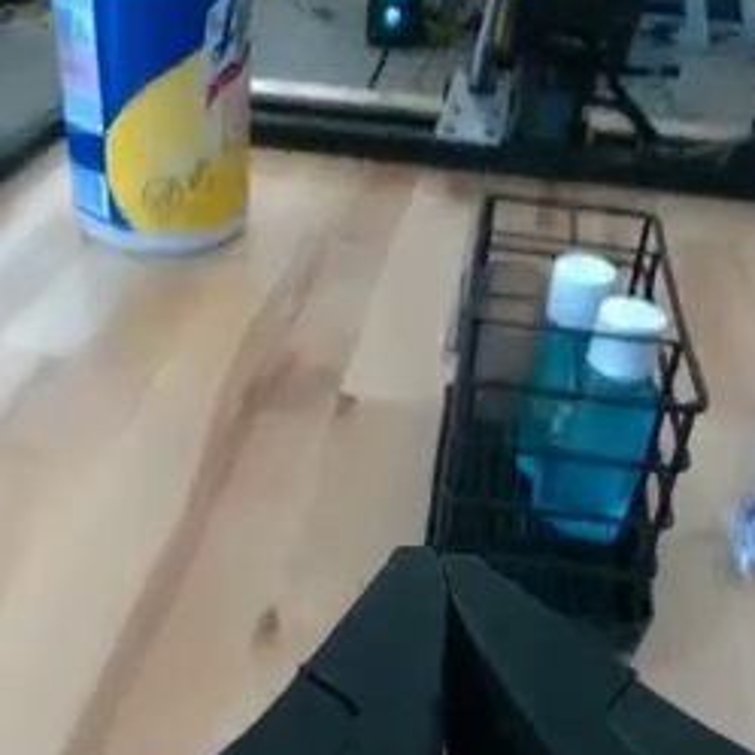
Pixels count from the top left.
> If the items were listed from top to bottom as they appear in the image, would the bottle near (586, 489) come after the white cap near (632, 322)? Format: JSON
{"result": "yes"}
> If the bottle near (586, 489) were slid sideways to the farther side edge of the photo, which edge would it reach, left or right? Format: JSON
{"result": "left"}
